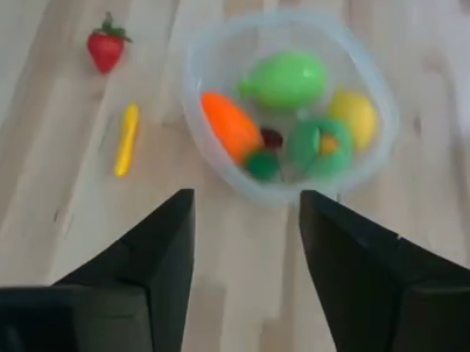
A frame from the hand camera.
Moving the yellow lemon located at (x=353, y=117) only sideways to close the gap with the orange carrot located at (x=231, y=125), does it go left or right? left
Sweeping your eyes across this photo in one direction, from which side, left or right, should you start so that the orange carrot located at (x=231, y=125) is seen before the yellow lemon located at (x=353, y=117)? left
